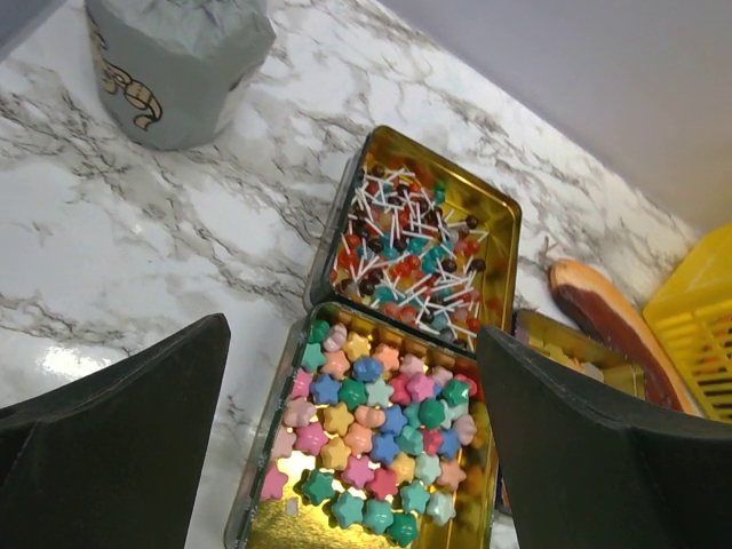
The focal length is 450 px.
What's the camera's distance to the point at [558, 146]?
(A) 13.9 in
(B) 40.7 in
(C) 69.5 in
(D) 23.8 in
(D)
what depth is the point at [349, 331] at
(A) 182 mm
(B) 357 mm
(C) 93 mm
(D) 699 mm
(B)
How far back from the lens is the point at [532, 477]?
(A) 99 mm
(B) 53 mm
(A)
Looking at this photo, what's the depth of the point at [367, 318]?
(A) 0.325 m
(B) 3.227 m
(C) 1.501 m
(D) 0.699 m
(A)
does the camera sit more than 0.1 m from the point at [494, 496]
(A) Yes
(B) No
(A)
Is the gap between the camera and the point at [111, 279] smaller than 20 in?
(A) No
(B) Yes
(B)
